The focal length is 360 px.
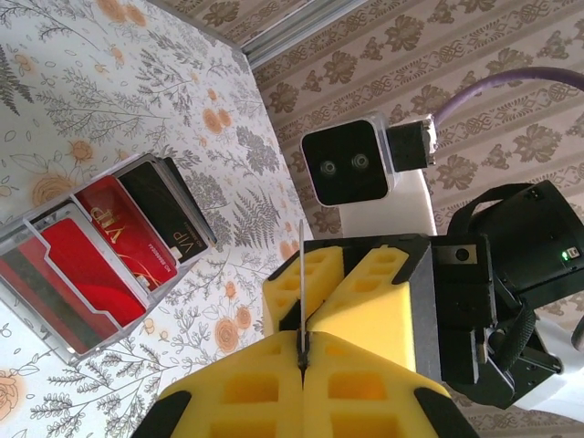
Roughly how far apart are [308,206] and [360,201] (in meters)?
0.609

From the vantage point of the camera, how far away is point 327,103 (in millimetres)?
744

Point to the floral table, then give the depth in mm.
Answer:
(137, 82), 409 mm

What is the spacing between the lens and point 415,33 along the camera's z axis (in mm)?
662

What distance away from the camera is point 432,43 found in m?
0.653

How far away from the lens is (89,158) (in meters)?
0.321

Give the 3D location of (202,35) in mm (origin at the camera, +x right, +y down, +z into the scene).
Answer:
(-154, -305, 584)

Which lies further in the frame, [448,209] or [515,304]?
[448,209]

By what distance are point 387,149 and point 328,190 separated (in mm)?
36

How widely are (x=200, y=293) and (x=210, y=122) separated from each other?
0.261 meters

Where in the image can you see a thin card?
(301, 265)

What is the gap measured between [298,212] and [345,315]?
23.08 inches

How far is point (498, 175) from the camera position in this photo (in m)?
0.638

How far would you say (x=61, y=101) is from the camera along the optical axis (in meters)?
0.314

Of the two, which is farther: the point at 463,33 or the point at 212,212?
the point at 463,33

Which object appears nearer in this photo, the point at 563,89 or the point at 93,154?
the point at 93,154

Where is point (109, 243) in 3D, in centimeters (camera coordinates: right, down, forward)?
(-13.2, 1.7, 25.2)

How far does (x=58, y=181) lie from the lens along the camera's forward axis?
28.8cm

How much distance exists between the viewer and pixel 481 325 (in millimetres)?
157
